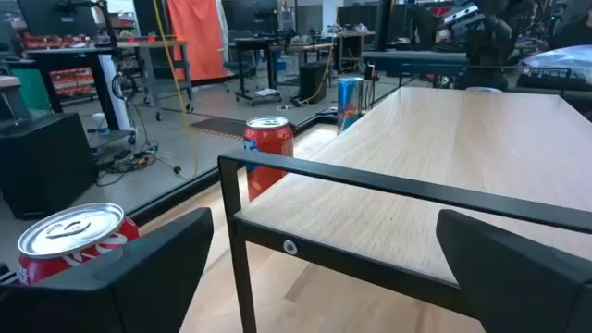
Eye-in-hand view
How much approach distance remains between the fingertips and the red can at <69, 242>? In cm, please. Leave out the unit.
5.2
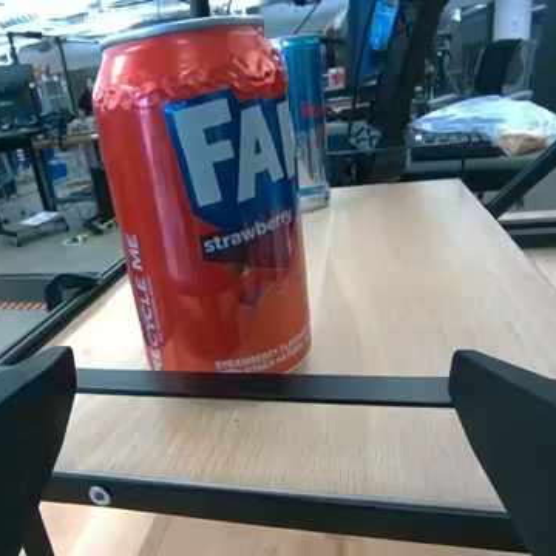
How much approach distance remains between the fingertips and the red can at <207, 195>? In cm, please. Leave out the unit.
7.9
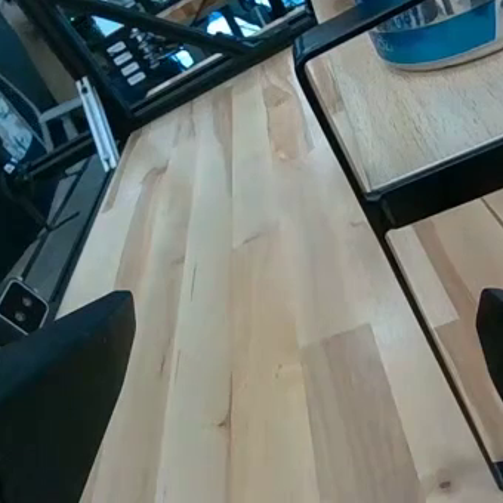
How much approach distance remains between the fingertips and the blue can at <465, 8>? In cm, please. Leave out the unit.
3.3
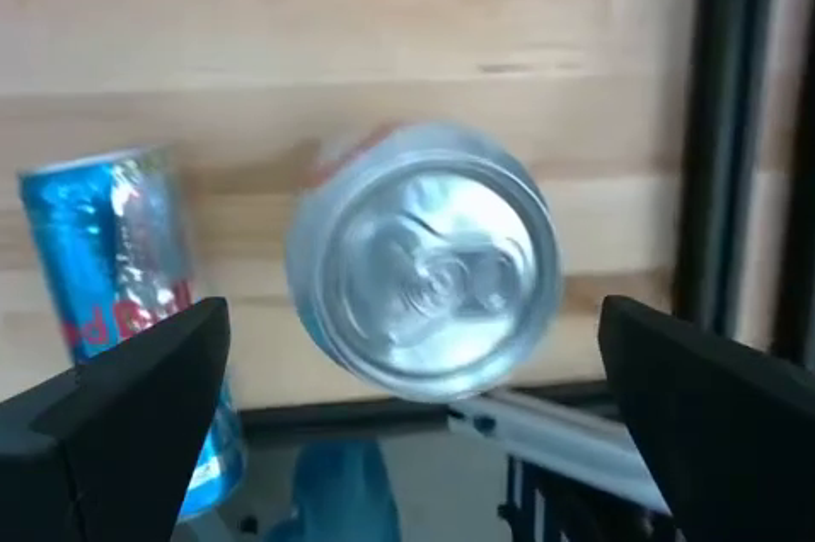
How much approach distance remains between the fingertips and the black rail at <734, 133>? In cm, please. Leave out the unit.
15.8
